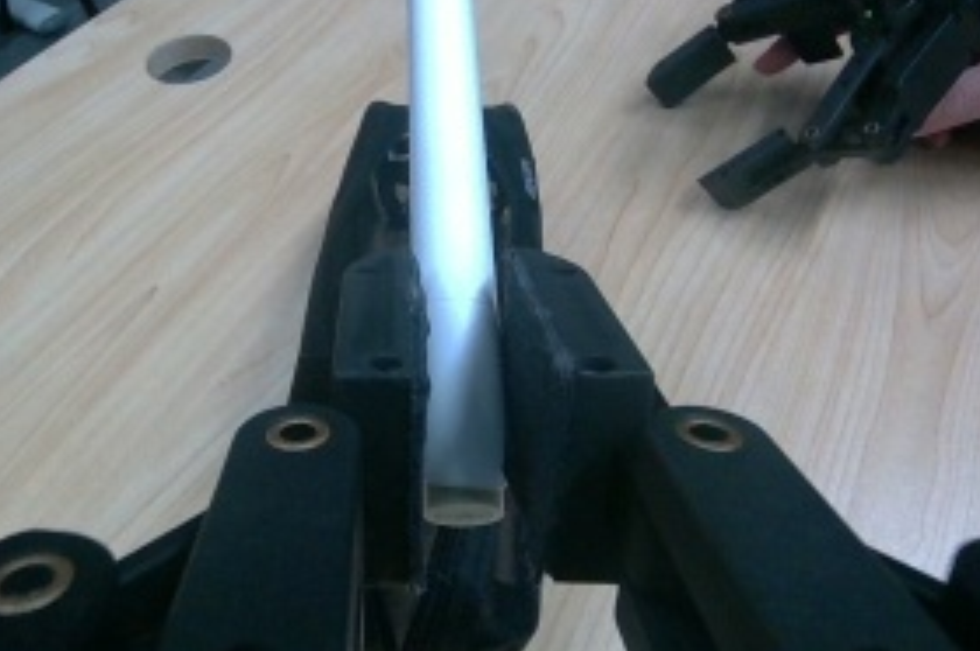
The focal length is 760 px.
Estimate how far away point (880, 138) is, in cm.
28.5
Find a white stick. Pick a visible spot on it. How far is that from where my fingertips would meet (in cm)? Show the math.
Where the fingertips would meet: at (453, 341), depth ≈ 11.4 cm
White stick: at (446, 141), depth ≈ 12.1 cm
Forward = object depth − fingertip depth = 12.1 − 11.4 = 0.7 cm
Right of the fingertips ≈ 0.0 cm
Down from the fingertips ≈ -3.1 cm
Straight-line distance = √(forward² + right² + down²) = √(0.7² + 0.0² + (-3.1)²) = 3.2 cm
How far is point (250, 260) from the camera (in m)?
0.336
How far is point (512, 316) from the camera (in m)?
0.096
